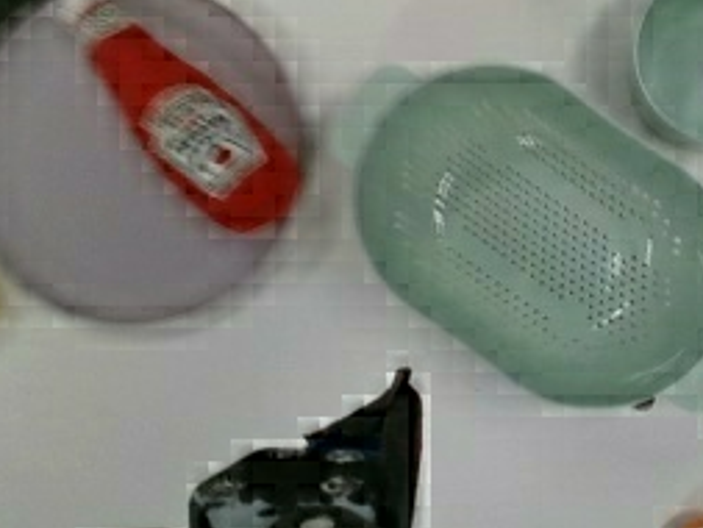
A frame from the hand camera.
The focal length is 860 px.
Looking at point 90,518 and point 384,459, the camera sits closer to point 384,459.
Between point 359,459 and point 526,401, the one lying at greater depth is point 526,401.
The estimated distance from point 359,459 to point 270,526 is 2.0 cm.
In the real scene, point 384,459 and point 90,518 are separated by 55.6 cm, point to point.
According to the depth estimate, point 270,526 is 10.7 cm from the camera.
